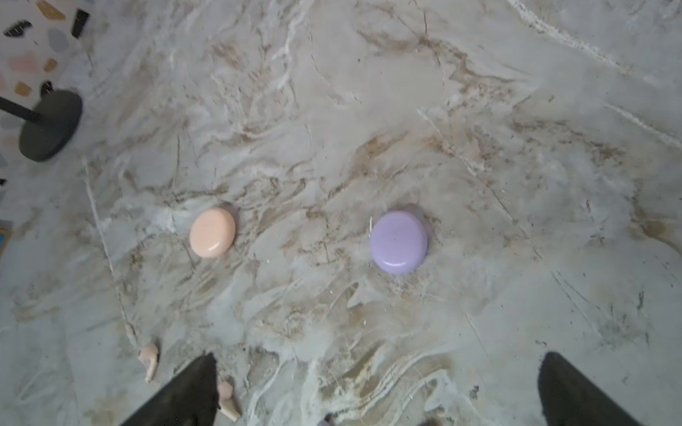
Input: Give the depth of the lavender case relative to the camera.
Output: 272mm
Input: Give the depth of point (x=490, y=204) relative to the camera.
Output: 265mm
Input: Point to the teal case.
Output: not in the image
